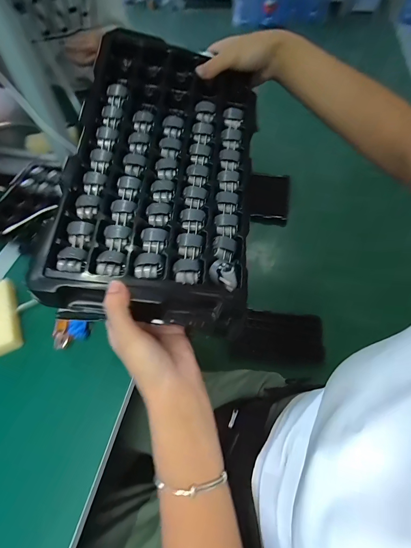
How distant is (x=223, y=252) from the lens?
29.9 cm

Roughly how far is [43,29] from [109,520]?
45.86 inches

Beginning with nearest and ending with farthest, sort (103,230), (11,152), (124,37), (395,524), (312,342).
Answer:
(395,524)
(103,230)
(124,37)
(11,152)
(312,342)

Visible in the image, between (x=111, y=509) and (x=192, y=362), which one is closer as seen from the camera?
(x=192, y=362)

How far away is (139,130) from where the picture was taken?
350 mm

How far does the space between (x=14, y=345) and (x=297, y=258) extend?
68.92 inches

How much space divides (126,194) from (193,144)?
10.8 centimetres

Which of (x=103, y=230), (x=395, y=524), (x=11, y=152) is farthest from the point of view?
(x=11, y=152)

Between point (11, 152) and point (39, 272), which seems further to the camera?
point (11, 152)

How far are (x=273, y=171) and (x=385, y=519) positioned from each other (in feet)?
5.47

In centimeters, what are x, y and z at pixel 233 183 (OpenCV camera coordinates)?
(3.4, -10.9, 34.6)

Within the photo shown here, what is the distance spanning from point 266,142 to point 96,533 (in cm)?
150.1

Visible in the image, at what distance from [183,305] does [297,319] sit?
1011mm

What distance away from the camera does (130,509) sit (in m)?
0.49

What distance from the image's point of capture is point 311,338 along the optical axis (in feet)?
3.82

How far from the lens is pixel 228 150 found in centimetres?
36.2

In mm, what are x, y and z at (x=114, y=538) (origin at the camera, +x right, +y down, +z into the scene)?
(-143, 416, 453)

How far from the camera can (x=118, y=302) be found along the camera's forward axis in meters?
0.25

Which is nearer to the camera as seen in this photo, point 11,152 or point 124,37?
point 124,37

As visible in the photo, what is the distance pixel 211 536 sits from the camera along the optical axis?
0.27 meters

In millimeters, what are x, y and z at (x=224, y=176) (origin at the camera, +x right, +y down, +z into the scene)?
(23, -117, 347)

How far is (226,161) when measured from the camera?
0.36m

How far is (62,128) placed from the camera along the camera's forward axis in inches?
23.52
